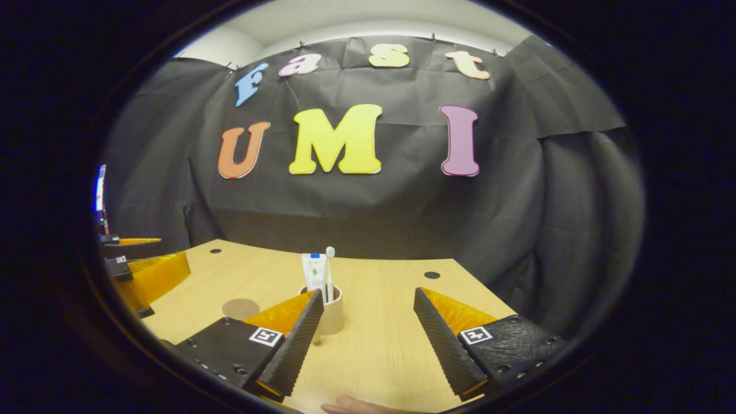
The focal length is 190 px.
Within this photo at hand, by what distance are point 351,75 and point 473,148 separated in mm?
643

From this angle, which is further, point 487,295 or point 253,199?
point 253,199

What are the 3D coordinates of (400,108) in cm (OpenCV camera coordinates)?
(11.7, -45.0, 59.9)

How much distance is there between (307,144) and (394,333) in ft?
2.38

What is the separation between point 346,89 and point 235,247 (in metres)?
0.91

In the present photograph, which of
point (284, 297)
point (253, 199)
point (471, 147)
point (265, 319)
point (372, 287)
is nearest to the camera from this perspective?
point (265, 319)

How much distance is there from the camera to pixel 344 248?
68.1cm

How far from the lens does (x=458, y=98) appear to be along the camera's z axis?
0.55 meters

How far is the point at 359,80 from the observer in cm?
60.9

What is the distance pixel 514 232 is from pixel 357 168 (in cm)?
69.4

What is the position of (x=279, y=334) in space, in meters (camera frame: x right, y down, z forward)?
(-0.046, 0.070, 0.063)

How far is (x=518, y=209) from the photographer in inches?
22.08

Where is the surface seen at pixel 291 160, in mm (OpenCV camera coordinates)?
(-305, -224, 640)

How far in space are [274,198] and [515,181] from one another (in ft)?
3.15

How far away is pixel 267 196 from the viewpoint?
25.22 inches

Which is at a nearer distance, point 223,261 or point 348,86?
point 223,261

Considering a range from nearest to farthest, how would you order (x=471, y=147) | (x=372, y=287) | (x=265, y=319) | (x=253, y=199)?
(x=265, y=319) < (x=372, y=287) < (x=471, y=147) < (x=253, y=199)

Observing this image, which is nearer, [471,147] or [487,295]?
[487,295]

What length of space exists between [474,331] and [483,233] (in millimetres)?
687

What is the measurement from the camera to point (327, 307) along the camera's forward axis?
0.819ft

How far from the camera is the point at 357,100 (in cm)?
61.4

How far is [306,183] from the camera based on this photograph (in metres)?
0.64

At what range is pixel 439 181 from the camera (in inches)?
23.85
